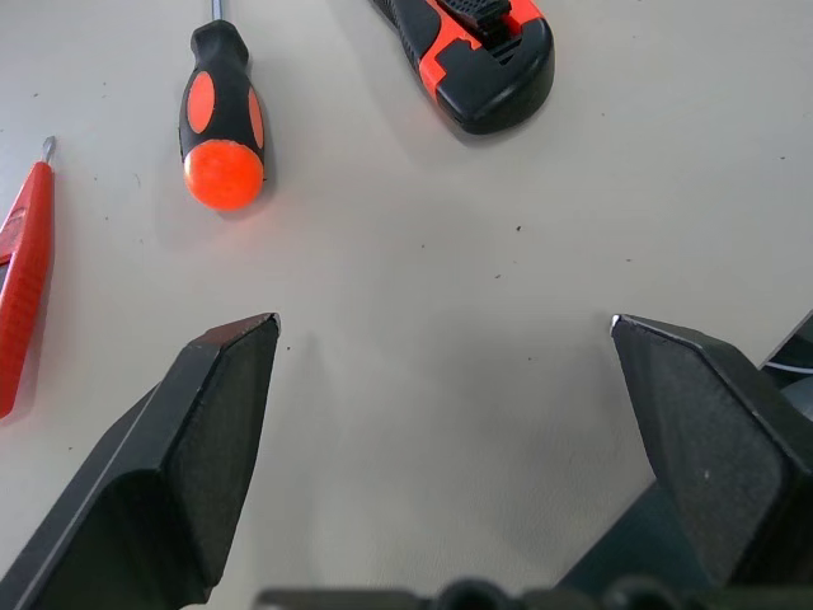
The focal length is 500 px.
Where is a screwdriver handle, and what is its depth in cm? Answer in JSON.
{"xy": [222, 121], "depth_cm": 14.3}
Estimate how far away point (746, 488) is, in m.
0.063
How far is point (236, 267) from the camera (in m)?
0.145
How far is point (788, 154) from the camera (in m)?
0.114
